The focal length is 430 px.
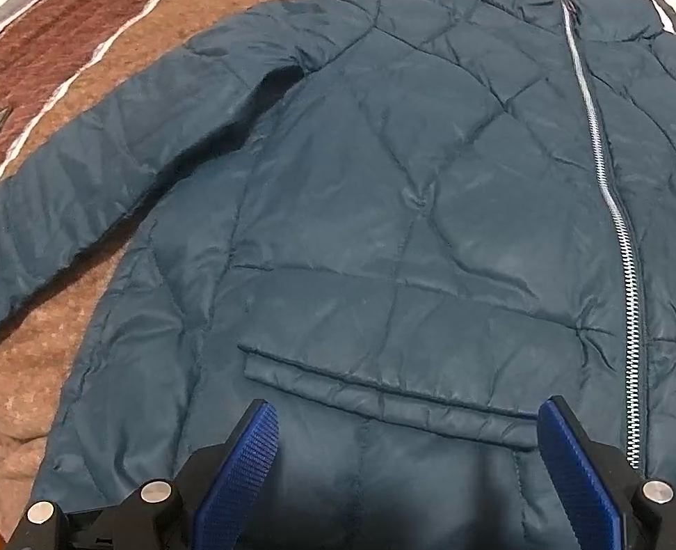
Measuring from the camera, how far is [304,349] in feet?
0.54

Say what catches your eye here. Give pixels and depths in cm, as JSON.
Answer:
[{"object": "bed", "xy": [131, 17], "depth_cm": 43.3}, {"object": "dark teal quilted jacket", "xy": [409, 232], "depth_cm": 18.9}]

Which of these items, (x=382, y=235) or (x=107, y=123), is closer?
(x=382, y=235)

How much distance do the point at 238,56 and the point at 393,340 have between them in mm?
207

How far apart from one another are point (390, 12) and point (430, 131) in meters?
0.15

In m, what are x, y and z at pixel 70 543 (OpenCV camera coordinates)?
(-0.056, 0.050, 0.061)

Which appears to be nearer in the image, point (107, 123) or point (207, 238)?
point (207, 238)

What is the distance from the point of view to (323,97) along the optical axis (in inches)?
9.85

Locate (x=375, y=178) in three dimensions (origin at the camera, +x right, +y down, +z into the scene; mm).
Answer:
(17, -47, 207)

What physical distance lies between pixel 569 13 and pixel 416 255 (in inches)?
12.17

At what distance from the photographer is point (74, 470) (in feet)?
0.48

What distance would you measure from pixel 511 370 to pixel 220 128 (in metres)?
0.19

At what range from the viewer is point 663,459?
13.1 centimetres

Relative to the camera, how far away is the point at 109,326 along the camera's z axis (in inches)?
7.46

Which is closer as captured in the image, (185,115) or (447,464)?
(447,464)

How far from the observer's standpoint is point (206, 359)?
6.75 inches

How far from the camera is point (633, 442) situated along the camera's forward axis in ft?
0.45

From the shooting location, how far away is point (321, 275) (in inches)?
7.17
